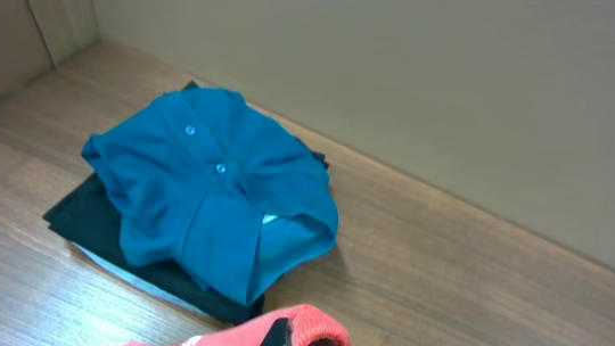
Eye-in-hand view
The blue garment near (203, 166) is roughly 239 millimetres across.
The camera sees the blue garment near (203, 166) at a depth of 429 millimetres.
